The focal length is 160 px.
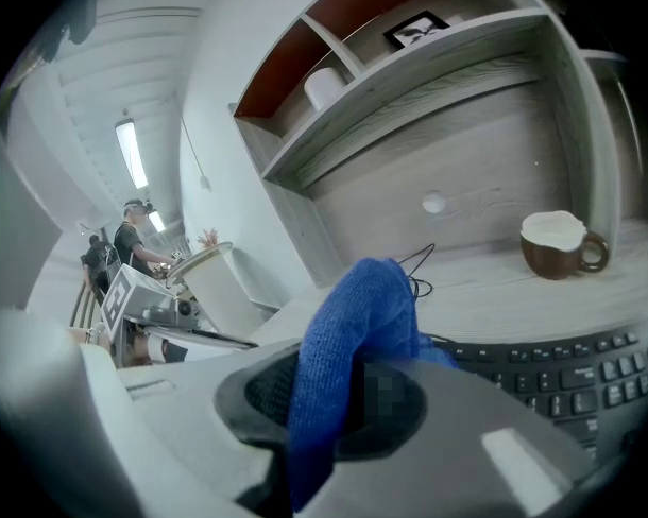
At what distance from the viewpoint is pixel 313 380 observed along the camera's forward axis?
0.216 feet

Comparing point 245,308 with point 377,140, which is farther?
point 245,308

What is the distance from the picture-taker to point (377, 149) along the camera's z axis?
0.306 meters

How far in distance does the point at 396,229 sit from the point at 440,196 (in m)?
0.127

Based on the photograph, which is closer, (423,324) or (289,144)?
(423,324)

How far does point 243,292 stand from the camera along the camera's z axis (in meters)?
1.085

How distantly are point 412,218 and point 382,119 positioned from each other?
0.734ft

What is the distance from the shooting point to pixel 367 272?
0.098 metres

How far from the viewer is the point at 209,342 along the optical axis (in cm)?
10.6

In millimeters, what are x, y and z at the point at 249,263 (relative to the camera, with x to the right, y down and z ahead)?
(-624, 39, 1259)

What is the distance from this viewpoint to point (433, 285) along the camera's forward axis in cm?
23.9

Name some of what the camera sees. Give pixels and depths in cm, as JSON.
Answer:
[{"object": "cloth", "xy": [351, 328], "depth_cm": 7.7}]

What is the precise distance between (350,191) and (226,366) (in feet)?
1.394

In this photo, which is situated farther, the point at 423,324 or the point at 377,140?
the point at 377,140

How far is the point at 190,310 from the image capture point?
0.532 ft

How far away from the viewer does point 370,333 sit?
0.089m

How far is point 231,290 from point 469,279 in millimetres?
1166

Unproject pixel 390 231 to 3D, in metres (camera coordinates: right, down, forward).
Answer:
(0.169, -0.070, 0.388)
